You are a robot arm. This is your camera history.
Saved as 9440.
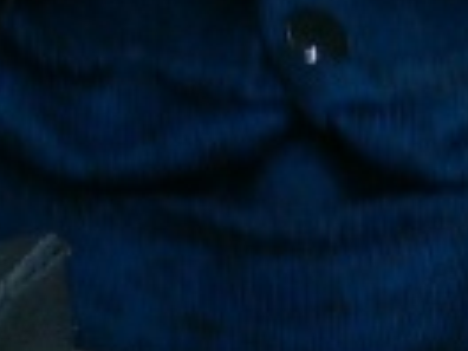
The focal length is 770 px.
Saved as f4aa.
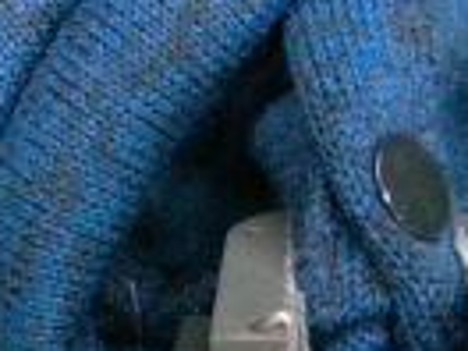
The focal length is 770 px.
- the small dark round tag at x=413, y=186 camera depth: 8.7cm
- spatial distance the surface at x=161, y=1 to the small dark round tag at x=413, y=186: 3.4cm
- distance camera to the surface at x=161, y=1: 8.4cm
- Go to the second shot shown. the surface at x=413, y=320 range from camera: 8.5cm
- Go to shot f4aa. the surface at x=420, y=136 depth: 8.9cm
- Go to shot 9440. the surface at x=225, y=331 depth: 13.8cm
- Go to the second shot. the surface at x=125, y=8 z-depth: 8.4cm
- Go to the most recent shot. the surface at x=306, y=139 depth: 9.3cm
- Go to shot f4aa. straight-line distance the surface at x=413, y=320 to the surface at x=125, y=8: 4.7cm
